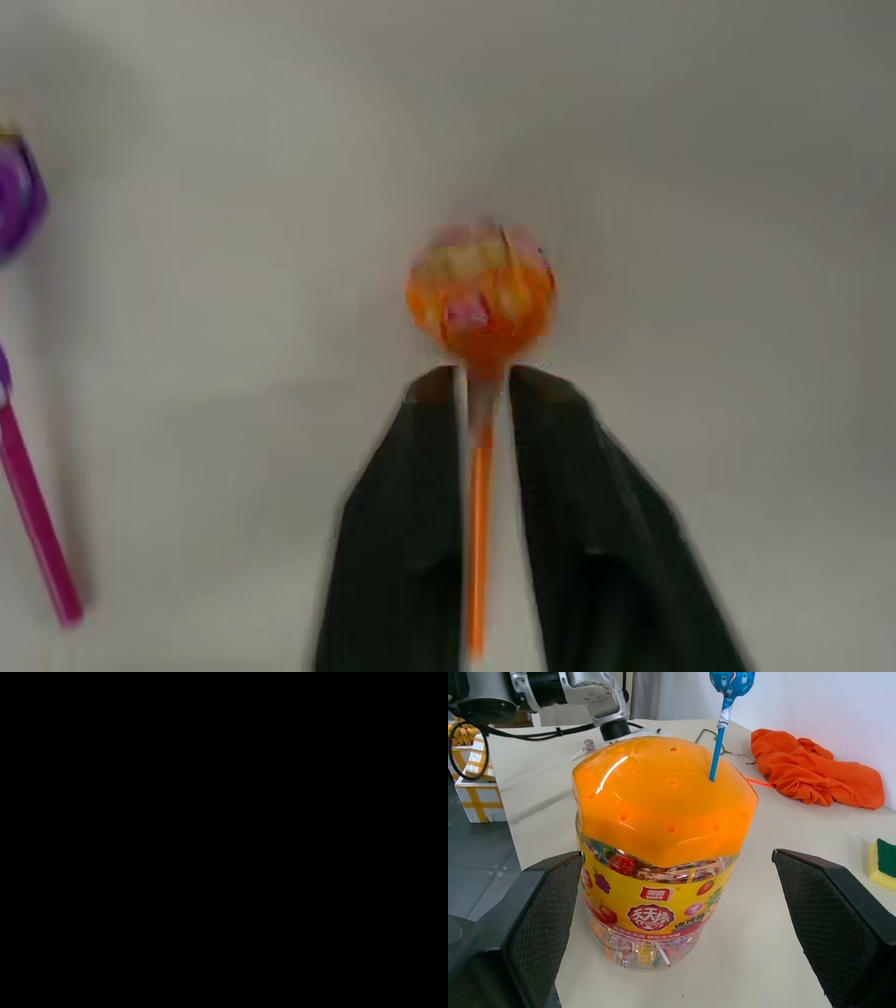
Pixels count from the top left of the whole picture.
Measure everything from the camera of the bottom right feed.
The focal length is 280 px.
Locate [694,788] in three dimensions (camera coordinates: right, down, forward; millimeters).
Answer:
(17, -32, 175)

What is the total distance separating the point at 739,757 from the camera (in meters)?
0.733

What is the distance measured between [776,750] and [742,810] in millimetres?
552

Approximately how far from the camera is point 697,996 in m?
0.264

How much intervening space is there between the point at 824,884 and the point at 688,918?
0.518 ft

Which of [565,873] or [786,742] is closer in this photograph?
[565,873]

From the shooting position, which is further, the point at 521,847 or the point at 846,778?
the point at 846,778

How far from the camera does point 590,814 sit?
173mm

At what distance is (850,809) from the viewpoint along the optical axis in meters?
0.610

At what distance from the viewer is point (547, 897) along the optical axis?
0.071 meters

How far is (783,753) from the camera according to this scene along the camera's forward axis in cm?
62.0

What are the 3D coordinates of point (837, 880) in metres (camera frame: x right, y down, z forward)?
(0.044, 0.011, 0.070)

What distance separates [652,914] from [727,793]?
0.338 feet

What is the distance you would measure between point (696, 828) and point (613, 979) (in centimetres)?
19.2

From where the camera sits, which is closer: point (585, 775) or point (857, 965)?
point (857, 965)

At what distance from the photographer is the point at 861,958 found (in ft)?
0.194

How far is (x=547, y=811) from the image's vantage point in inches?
17.77

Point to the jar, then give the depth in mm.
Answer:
(658, 862), 167 mm
